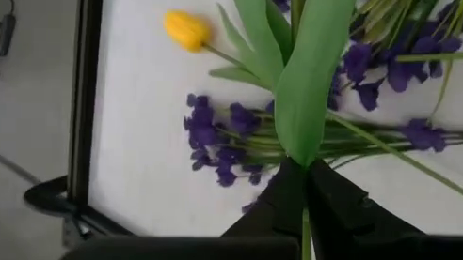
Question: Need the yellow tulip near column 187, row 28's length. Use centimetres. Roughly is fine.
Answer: about 5 cm

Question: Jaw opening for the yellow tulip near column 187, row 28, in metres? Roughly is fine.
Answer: about 0.03 m

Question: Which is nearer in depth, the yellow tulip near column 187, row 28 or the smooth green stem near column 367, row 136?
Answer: the smooth green stem

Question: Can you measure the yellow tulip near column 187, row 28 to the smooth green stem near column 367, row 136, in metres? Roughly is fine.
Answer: about 0.19 m

